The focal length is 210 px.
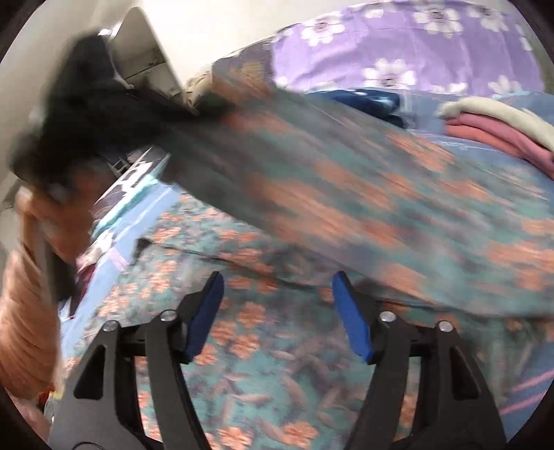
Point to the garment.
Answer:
(346,194)

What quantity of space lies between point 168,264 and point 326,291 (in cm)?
19.2

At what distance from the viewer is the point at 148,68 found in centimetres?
256.6

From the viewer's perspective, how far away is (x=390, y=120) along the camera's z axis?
1.069 ft

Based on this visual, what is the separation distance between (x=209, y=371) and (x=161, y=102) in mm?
180

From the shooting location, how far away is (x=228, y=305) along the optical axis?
15.7 cm

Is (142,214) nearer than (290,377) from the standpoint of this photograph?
No

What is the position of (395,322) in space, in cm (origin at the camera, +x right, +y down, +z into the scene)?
(4.5, 3.9, 6.6)

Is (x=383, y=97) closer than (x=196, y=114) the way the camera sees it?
No

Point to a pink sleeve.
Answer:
[24, 312]

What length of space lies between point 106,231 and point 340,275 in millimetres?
668

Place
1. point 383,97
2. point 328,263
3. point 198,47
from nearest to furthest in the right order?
1. point 328,263
2. point 383,97
3. point 198,47

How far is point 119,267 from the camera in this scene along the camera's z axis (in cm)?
32.8

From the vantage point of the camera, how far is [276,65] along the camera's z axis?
0.930m

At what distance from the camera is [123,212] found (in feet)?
1.861

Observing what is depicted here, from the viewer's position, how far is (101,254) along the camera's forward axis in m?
0.420

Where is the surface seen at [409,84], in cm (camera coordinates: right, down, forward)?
(52.1, -53.8, 59.8)

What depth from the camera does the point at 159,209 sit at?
482 millimetres

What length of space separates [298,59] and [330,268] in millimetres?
1089
